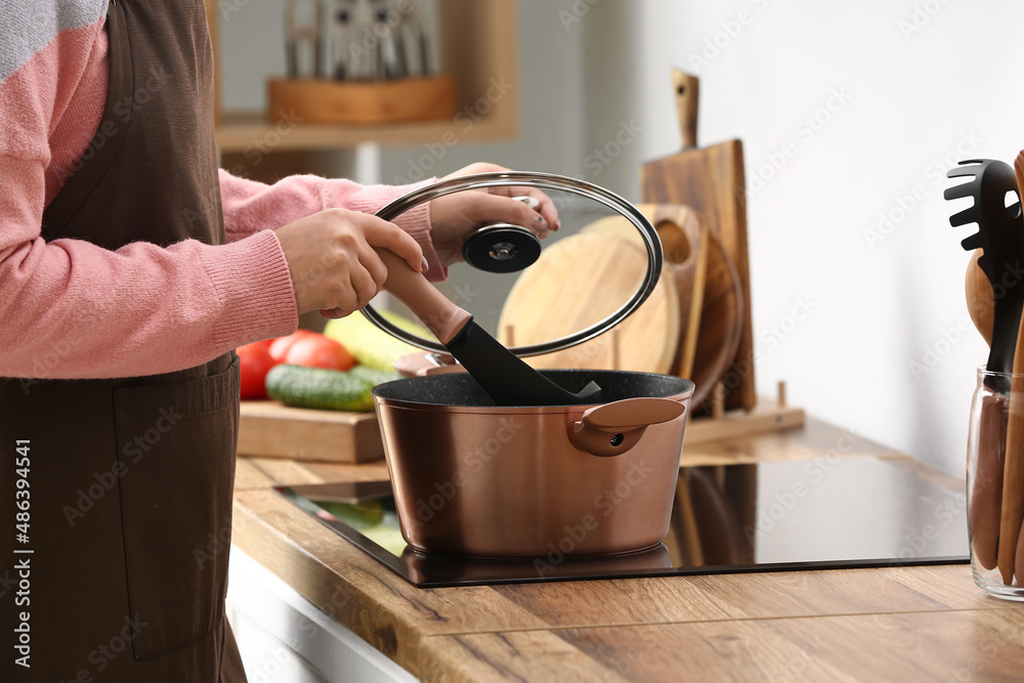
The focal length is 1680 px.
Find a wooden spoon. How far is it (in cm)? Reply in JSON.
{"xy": [986, 430], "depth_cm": 126.4}
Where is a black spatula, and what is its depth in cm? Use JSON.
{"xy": [477, 345], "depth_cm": 134.0}
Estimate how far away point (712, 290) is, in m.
1.988
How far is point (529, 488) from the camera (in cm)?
133.3
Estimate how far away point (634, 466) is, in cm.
134.4
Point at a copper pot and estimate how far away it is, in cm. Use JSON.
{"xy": [534, 465], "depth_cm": 132.6}
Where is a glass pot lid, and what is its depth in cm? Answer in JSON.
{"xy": [541, 184], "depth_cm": 134.9}
